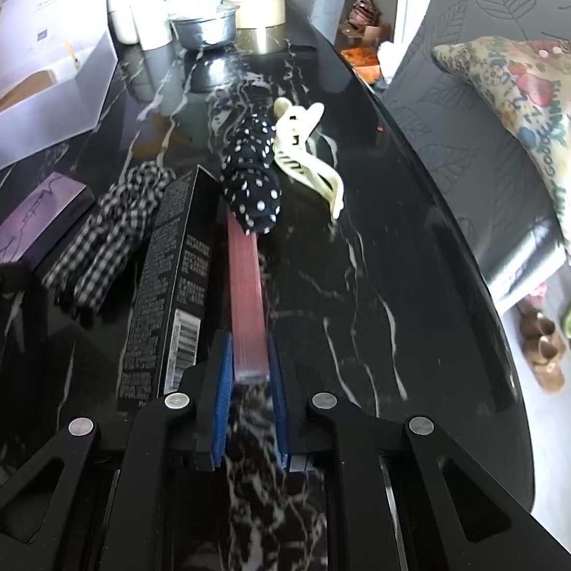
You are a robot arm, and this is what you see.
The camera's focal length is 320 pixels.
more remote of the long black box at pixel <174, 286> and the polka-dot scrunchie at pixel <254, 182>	The polka-dot scrunchie
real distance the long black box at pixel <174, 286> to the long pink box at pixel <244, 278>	3.0 centimetres
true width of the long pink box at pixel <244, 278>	1.3 centimetres
